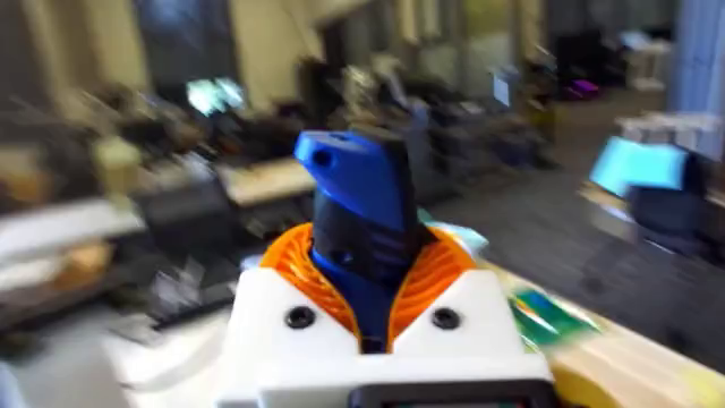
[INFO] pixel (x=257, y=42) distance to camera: 483.4 cm
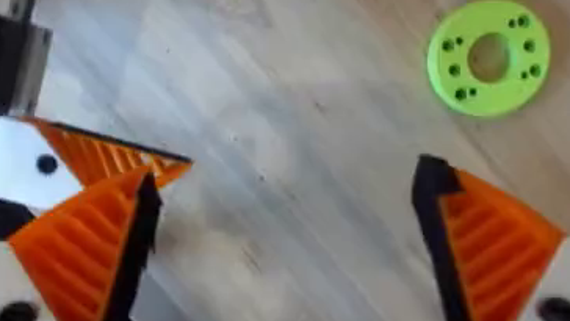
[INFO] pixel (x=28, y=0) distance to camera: 27.3 cm
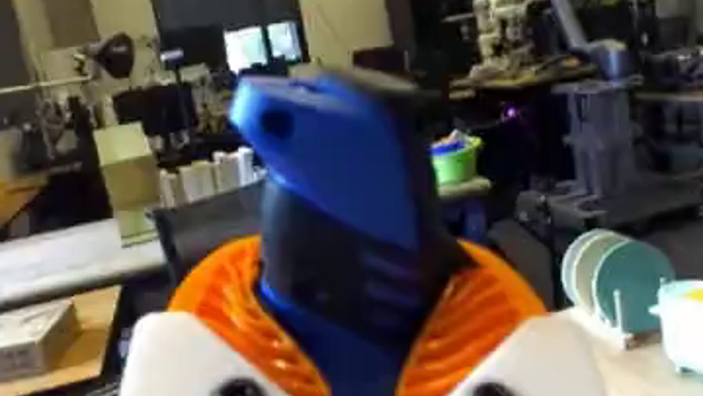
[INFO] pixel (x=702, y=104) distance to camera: 338.4 cm
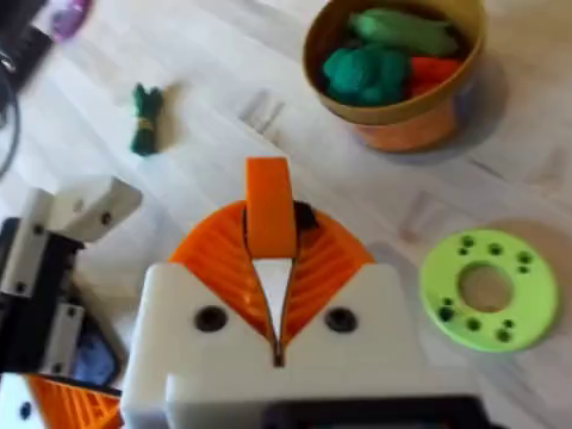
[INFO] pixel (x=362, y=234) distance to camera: 39.4 cm
